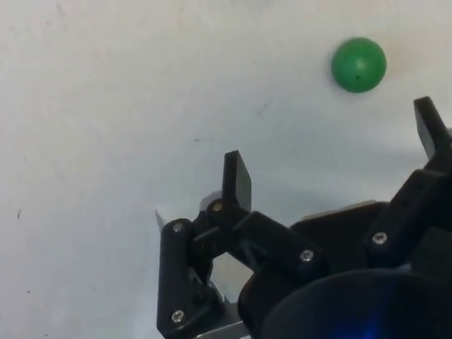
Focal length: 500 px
- Does the ball fit in 7 centimetres of space side to side? Yes or no?
- yes
- From the camera, how far is the ball? Give it in cm. No need to be exact. Write numbers in words.
- forty centimetres
